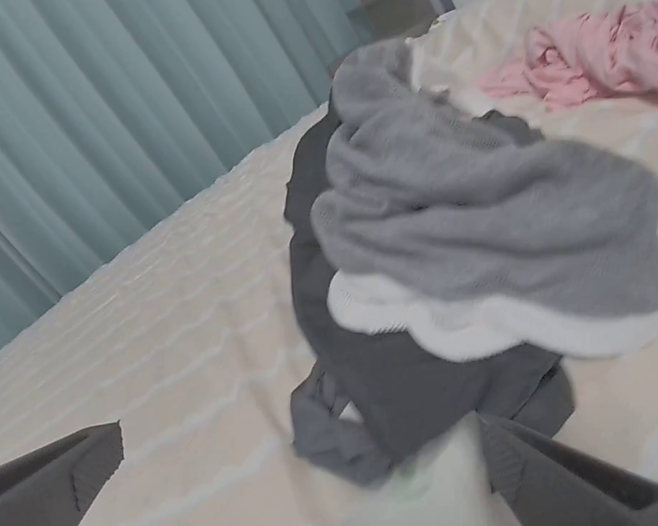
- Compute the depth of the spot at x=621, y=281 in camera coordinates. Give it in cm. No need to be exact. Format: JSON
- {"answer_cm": 17}
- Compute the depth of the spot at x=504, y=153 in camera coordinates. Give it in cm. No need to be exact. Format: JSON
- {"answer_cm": 22}
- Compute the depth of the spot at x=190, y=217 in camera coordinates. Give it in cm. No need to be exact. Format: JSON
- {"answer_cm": 80}
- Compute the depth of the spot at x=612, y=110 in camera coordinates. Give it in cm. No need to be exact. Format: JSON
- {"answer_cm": 32}
